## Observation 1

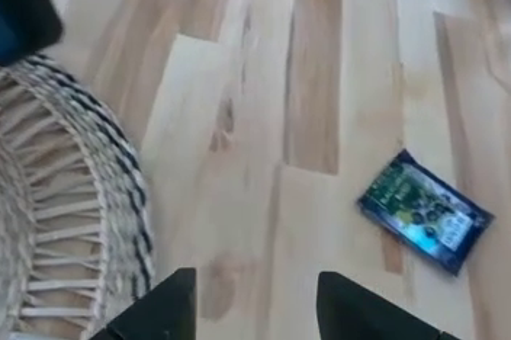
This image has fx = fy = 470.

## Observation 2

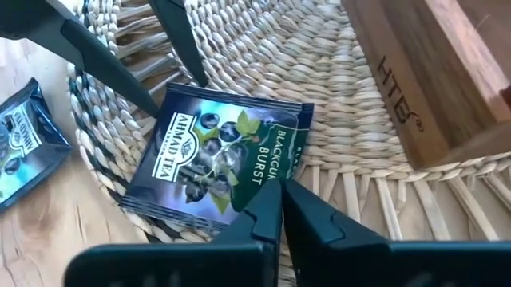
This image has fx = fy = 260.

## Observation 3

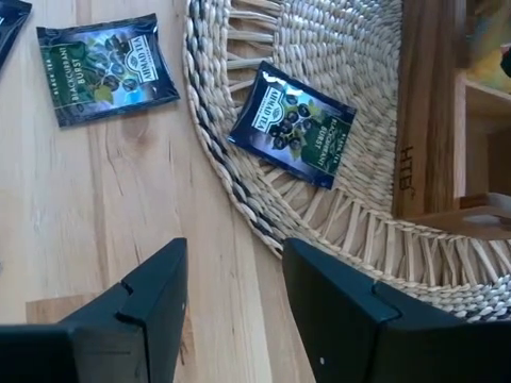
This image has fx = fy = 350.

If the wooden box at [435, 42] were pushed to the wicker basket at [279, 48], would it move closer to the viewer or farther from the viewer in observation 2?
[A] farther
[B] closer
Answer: [A] farther
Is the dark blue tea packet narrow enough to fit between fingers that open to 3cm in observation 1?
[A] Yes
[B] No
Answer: [B] No
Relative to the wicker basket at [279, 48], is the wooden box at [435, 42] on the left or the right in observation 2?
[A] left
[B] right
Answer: [B] right
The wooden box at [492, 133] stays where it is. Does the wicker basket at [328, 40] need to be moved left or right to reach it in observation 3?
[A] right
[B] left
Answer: [A] right
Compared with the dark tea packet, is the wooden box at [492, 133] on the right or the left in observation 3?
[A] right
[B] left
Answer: [A] right
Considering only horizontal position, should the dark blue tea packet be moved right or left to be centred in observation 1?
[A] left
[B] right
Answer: [A] left
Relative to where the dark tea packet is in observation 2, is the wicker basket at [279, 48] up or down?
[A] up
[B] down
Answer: [A] up
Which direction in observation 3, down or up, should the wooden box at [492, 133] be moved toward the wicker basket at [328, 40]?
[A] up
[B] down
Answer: [A] up
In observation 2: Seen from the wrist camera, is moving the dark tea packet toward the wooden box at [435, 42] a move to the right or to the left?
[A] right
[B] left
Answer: [A] right
